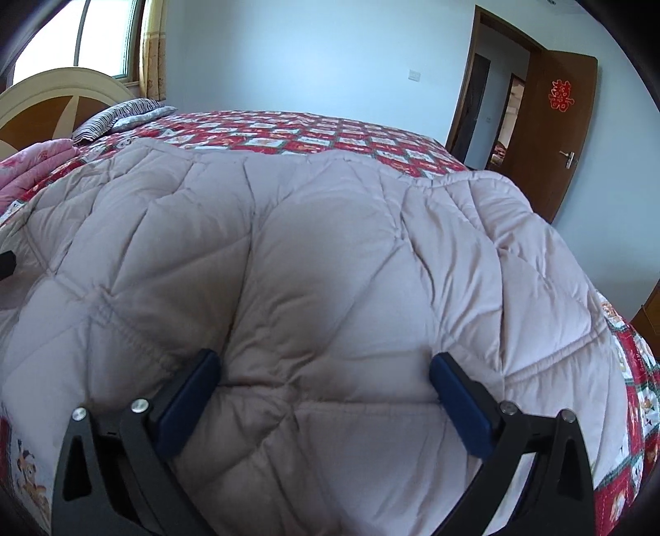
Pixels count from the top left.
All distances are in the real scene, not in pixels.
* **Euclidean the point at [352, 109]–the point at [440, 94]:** 0.80 metres.
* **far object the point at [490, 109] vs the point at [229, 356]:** The point at [490, 109].
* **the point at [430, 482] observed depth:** 0.07 metres.
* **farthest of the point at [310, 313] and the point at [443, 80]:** The point at [443, 80].
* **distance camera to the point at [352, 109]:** 1.73 metres.
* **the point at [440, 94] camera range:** 1.54 metres.
